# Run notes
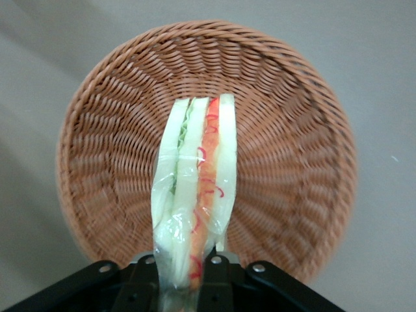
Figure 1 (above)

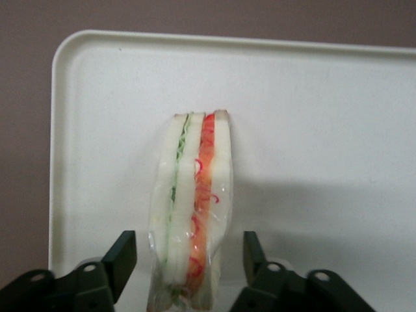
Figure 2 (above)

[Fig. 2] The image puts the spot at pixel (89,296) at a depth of 8.7 cm.
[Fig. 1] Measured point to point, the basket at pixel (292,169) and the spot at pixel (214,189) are 15.4 cm apart.
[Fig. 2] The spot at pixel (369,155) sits 21.6 cm from the camera.
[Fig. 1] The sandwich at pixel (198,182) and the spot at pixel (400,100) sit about 25.1 cm from each other.
